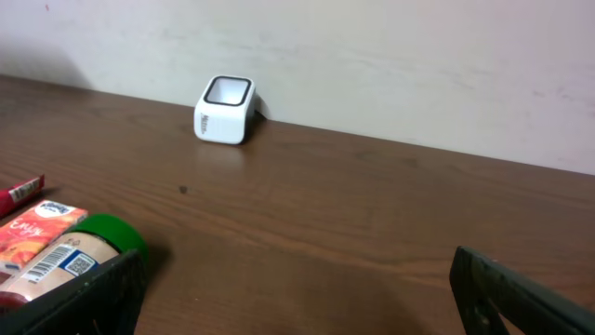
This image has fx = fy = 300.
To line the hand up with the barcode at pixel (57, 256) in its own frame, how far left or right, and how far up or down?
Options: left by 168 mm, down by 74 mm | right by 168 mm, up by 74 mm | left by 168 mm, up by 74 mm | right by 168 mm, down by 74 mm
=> left by 168 mm, down by 74 mm
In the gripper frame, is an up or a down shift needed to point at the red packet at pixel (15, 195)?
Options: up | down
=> down
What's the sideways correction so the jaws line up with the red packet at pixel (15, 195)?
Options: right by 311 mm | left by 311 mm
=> left by 311 mm
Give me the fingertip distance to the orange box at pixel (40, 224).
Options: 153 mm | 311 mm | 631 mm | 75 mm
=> 311 mm
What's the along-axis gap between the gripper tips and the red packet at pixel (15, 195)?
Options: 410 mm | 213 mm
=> 213 mm
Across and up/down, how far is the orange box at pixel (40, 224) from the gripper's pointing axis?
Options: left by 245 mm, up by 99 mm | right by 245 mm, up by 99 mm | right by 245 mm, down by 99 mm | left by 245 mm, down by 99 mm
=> left by 245 mm, down by 99 mm
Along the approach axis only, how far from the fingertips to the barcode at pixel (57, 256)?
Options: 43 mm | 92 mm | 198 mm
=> 92 mm
